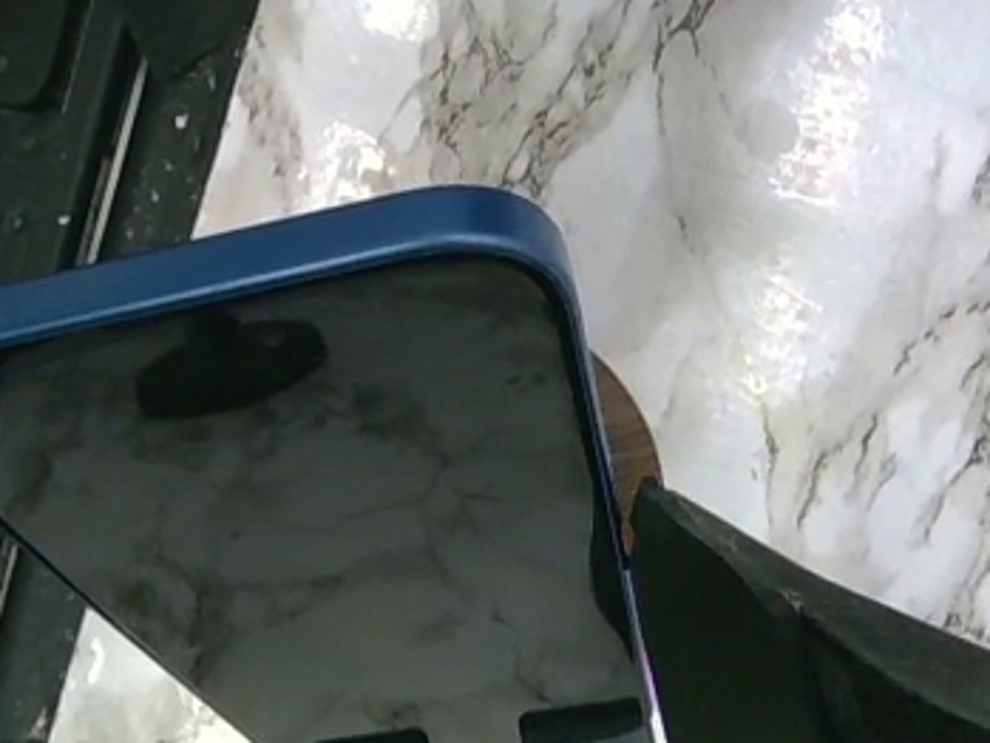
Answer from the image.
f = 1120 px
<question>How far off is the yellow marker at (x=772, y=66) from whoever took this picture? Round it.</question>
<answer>I can't see the yellow marker here.</answer>
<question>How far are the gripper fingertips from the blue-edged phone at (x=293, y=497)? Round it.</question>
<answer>about 0.02 m</answer>
